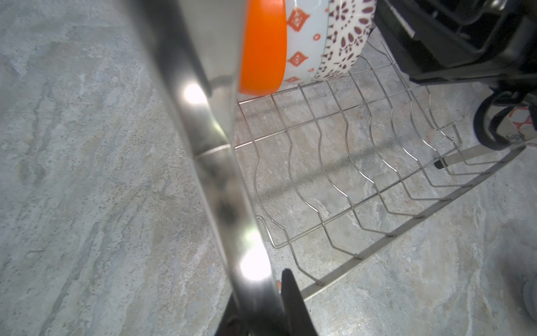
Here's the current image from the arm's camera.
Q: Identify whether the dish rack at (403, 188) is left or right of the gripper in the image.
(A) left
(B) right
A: (B)
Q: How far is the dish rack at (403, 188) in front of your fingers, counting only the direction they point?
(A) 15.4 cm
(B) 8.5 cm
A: (A)
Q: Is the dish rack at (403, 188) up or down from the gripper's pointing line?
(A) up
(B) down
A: (B)
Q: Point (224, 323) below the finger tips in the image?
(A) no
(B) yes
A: (B)
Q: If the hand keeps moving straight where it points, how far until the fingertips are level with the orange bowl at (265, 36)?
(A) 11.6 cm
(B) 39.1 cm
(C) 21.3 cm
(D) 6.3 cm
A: (D)
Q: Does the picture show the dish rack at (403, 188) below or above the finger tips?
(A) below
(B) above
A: (B)
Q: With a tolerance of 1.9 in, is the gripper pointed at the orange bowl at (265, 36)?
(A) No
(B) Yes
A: (A)
